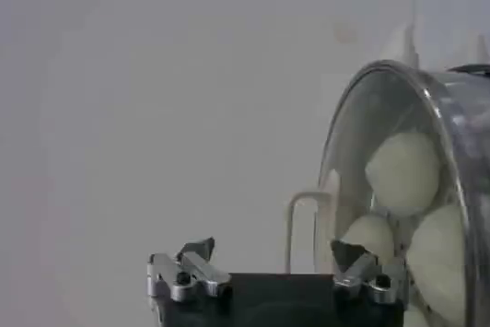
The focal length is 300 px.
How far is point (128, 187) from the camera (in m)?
0.577
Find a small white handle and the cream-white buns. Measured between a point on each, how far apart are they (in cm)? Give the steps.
Small white handle: at (306, 230), depth ~ 58.9 cm
Cream-white buns: at (404, 173), depth ~ 26.8 cm
Gap across the image ~ 12.1 cm
Depth gap = 58.9 - 26.8 = 32.1 cm
Total distance = sqrt(gap across the image**2 + depth gap**2) = sqrt(12.1**2 + 32.1**2) = 34.3 cm
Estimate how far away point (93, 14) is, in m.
0.568
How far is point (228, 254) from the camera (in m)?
0.586
